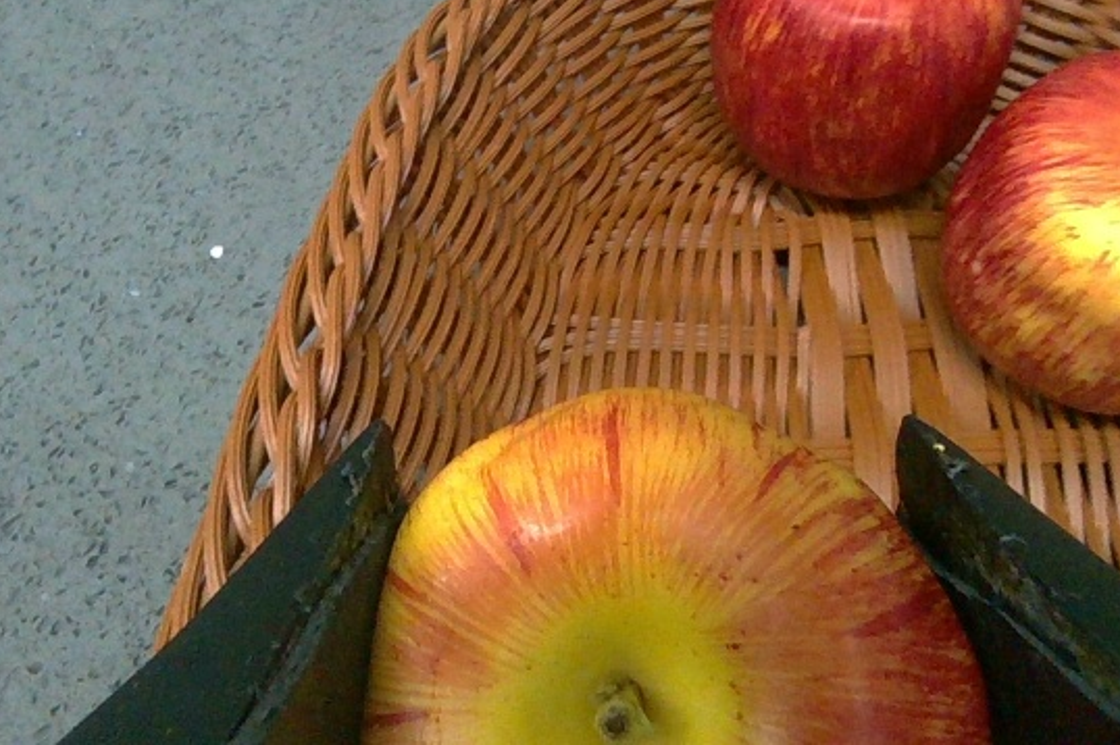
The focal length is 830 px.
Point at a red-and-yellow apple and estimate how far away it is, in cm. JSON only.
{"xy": [1083, 209], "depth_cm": 14.9}
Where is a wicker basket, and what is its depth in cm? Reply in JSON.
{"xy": [546, 225], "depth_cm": 21.3}
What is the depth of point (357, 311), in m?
0.150
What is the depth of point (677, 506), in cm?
8.0
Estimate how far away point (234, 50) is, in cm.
28.9
